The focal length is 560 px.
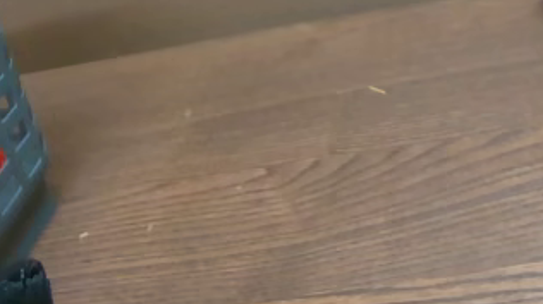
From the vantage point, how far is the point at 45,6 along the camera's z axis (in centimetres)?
68.0

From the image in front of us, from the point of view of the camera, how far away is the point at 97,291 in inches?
14.44

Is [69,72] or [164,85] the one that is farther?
[69,72]

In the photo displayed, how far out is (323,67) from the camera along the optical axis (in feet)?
1.721

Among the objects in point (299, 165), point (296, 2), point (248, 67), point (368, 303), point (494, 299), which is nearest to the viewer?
point (494, 299)

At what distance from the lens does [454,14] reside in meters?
0.546

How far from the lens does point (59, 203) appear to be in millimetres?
458

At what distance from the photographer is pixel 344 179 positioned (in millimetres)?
386

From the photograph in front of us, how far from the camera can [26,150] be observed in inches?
16.55

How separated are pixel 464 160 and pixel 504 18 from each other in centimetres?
22.1

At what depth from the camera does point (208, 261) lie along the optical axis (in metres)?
0.360

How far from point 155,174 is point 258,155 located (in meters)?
0.083

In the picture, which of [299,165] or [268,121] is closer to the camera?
[299,165]

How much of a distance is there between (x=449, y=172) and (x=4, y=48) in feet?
1.039

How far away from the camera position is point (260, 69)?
1.817 feet

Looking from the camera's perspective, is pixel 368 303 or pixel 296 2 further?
pixel 296 2

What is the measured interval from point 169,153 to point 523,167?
0.276 meters

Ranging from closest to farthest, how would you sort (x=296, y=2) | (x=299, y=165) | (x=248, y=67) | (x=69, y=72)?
(x=299, y=165) < (x=248, y=67) < (x=296, y=2) < (x=69, y=72)

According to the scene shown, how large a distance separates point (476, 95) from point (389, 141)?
0.278 feet

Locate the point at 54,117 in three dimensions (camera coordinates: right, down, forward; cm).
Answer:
(-21.4, -3.6, 58.5)

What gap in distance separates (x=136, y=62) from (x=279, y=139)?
0.893 ft

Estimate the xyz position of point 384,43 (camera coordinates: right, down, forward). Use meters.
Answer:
(0.111, -0.106, 0.532)

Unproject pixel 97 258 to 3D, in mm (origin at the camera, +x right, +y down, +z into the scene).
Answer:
(-113, 69, 392)
